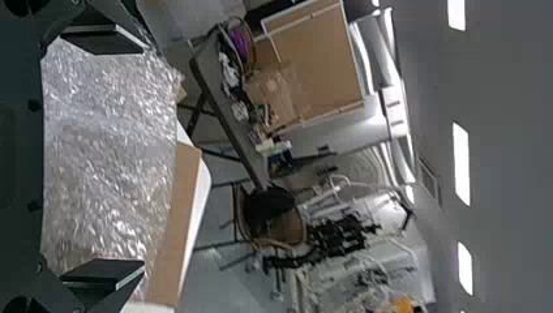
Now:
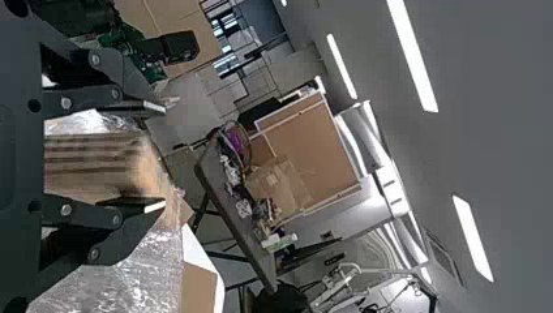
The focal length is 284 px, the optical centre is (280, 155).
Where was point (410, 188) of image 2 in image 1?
[413, 111]
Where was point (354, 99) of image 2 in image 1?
[374, 6]
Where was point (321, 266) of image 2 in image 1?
[313, 176]
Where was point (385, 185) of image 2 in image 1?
[389, 106]
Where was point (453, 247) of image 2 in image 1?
[441, 171]
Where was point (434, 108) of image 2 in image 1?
[461, 26]
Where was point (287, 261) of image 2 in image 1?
[282, 168]
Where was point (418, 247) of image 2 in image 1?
[408, 168]
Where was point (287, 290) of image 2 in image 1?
[278, 192]
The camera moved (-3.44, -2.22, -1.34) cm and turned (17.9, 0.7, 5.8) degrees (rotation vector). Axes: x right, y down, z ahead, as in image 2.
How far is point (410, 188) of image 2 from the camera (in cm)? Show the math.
Same point in image 1: (413, 111)
Lens distortion: small
With the camera's turn undone = (413, 111) rotated by (-17.9, -0.7, -5.8) degrees = (407, 187)
Disparity in x = 407 - 410 = -3 px, too small to triangulate
Estimated depth ≈ 479.0 cm
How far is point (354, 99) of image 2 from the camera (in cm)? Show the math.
Same point in image 1: (374, 6)
Lens distortion: small
With the camera's turn undone = (374, 6) rotated by (-17.9, -0.7, -5.8) degrees = (351, 99)
Disparity in x = 351 - 354 = -3 px, too small to triangulate
Estimated depth ≈ 543.6 cm
